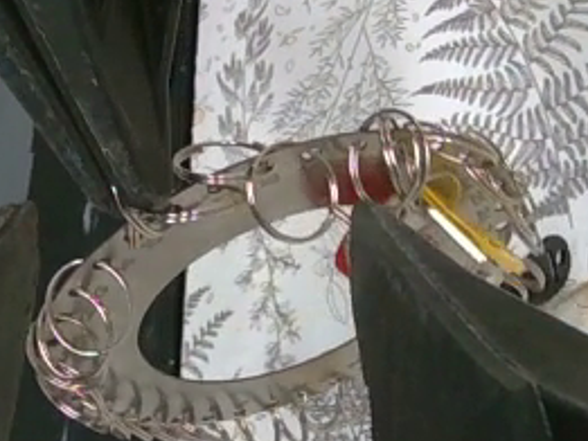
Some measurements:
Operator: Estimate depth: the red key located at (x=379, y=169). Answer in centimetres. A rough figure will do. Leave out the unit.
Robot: 20
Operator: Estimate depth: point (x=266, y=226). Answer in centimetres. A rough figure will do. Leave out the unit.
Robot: 20
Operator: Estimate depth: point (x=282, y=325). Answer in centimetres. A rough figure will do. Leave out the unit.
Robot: 41
